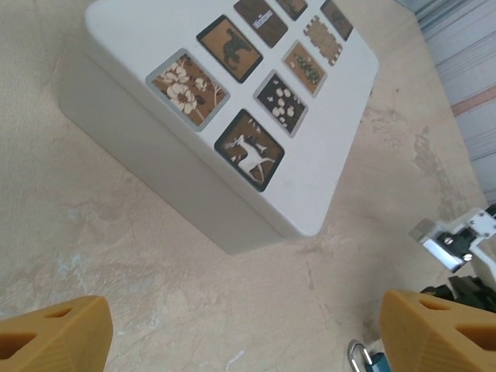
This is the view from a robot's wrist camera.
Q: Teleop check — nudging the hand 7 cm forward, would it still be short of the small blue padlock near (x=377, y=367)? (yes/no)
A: Yes
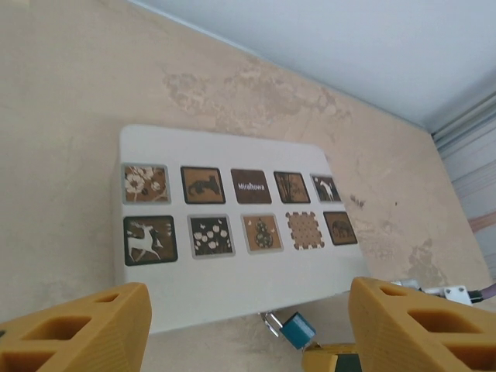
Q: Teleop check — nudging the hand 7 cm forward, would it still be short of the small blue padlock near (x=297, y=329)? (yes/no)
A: Yes
